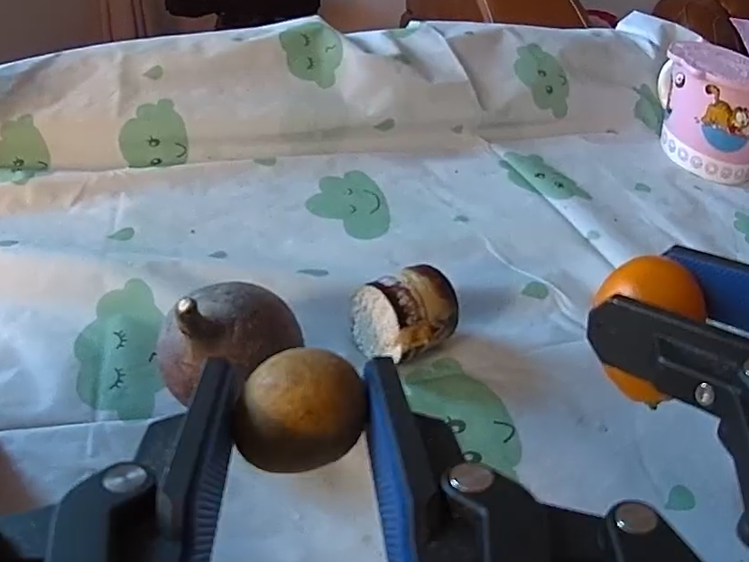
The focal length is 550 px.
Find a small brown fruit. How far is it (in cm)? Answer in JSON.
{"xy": [301, 423], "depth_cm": 10.1}
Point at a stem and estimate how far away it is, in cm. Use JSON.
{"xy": [189, 315], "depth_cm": 15.4}
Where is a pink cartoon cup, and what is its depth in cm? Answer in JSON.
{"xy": [721, 123], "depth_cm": 30.1}
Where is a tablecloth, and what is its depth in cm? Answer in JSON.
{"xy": [225, 195], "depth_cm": 31.0}
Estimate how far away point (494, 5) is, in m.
1.16
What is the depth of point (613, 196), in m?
0.31
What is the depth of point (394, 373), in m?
0.11
